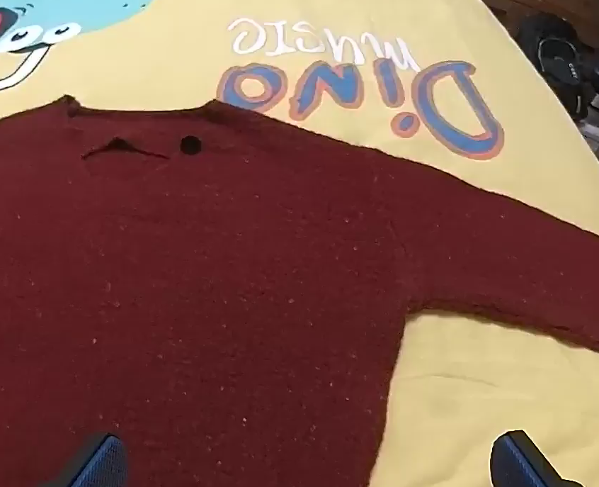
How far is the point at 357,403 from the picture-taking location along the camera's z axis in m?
0.294

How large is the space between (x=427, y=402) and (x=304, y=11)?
627 mm

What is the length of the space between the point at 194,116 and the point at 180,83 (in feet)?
0.274

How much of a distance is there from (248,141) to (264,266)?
0.143m

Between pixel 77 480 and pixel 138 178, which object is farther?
pixel 138 178

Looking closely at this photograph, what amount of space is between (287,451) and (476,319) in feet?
0.642

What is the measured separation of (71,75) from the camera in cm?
50.0

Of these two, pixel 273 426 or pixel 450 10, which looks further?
pixel 450 10

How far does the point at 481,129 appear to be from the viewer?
51.7 cm

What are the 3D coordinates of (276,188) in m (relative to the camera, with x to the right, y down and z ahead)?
(-0.021, -0.049, 0.394)

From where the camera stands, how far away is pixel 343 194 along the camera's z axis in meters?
0.397

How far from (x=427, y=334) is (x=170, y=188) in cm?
25.7

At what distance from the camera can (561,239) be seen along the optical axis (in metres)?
0.418

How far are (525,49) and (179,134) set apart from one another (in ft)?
5.071

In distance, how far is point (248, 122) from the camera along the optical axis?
1.420 ft

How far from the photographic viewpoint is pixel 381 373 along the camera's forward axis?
1.017 feet

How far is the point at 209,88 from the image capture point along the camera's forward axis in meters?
0.491

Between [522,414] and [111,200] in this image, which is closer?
[522,414]

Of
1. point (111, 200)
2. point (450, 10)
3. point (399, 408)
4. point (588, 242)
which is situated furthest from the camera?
point (450, 10)

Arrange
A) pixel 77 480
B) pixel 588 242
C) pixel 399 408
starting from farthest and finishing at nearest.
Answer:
pixel 588 242
pixel 399 408
pixel 77 480

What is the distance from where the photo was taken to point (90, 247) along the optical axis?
1.137ft

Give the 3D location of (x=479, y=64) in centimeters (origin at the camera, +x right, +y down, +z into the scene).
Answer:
(29.5, -31.1, 65.1)

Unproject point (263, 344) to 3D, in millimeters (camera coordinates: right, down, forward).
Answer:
(-26, 74, 314)
